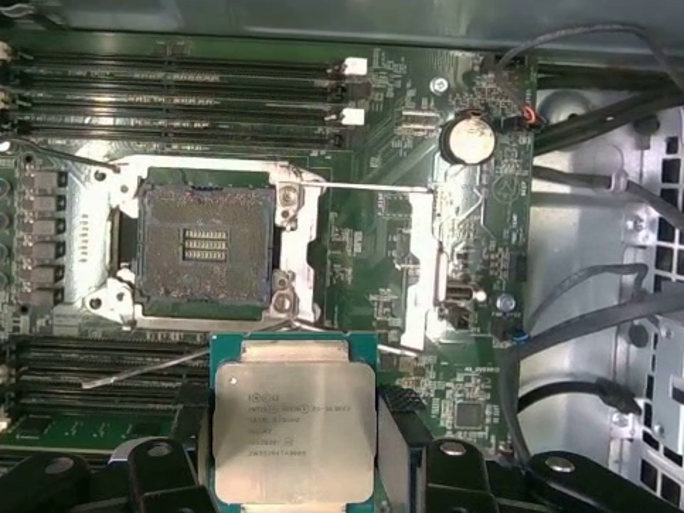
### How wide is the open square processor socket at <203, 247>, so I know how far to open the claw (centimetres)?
Roughly 8.5 centimetres.

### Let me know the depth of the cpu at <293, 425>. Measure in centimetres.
Roughly 14.4 centimetres.

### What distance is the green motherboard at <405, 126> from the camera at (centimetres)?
Roughly 24.8 centimetres.

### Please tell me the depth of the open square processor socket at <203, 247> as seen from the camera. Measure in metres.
Roughly 0.246 metres.

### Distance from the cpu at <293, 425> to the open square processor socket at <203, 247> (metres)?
Roughly 0.113 metres.

